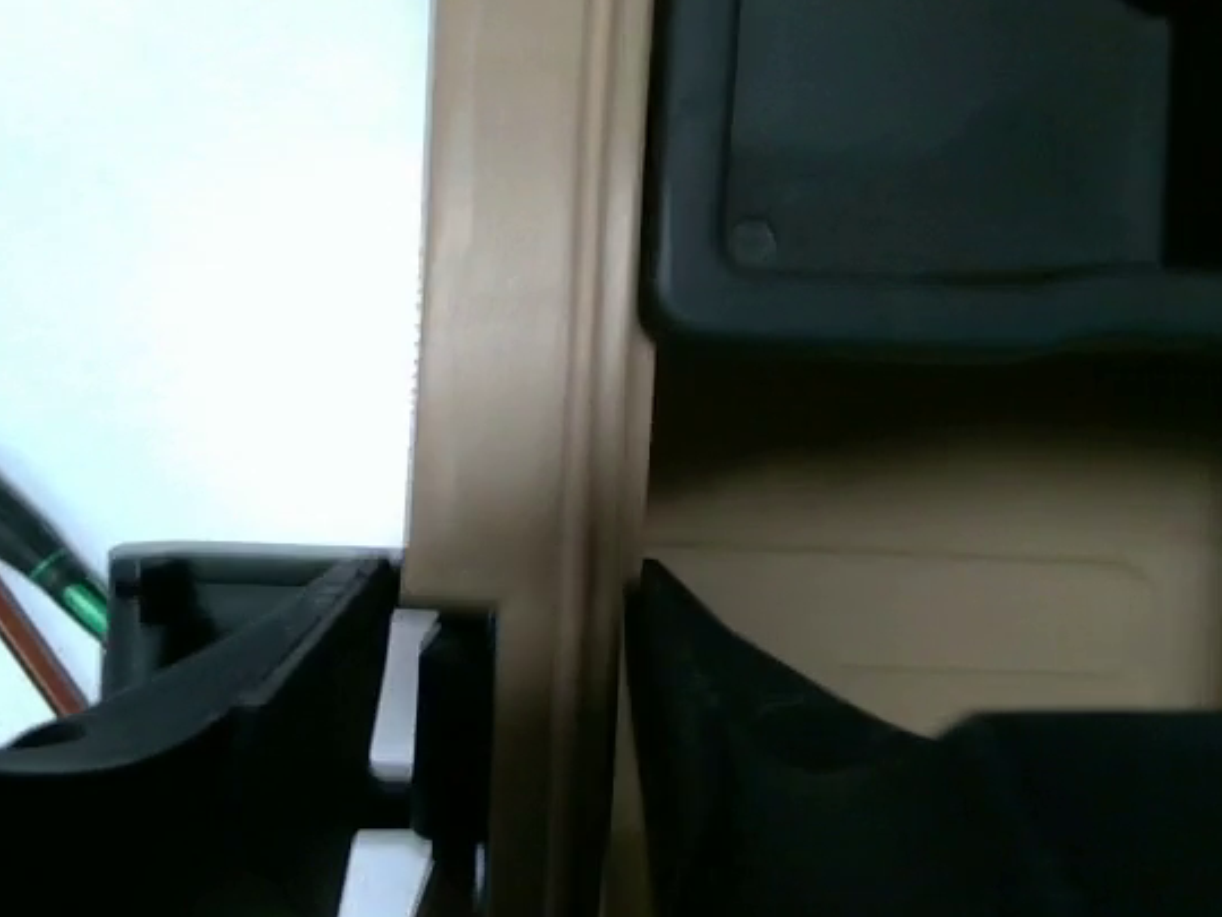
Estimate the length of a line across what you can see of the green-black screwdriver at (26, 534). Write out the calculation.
Actual span ≈ 1.6 cm
Endpoints: (3, 559), (42, 519)
Span in pixels = √((42 - 3)² + (559 - 519)²) = 56 px
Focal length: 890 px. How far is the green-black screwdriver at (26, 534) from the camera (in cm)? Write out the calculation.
Depth = focal length × actual span / span in pixels = 890 × 1.6 / 56 = 25.4 cm
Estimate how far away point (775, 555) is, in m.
0.213
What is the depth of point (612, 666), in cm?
11.8
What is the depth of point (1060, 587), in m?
0.216
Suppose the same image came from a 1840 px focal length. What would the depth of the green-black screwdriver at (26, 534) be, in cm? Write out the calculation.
Depth = focal length × actual span / span in pixels = 1840 × 1.6 / 56 = 52.6 cm
